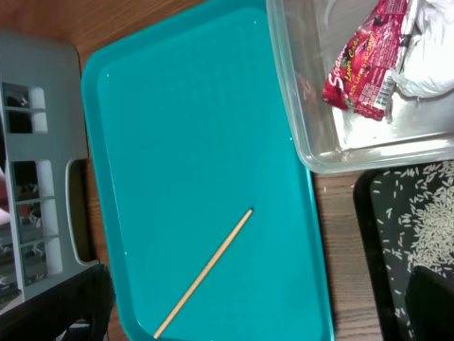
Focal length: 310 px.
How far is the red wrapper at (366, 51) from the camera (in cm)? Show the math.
True size ≈ 4.5 cm
Edge pixels: (346, 45), (398, 62)
Size in pixels = √((398 − 346)² + (62 − 45)²) = 55 px
Distance = focal length × true size ÷ size in pixels = 310 × 4.5 ÷ 55 = 25.4 cm
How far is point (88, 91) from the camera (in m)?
0.427
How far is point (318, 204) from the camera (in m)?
0.316
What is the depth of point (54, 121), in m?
0.412
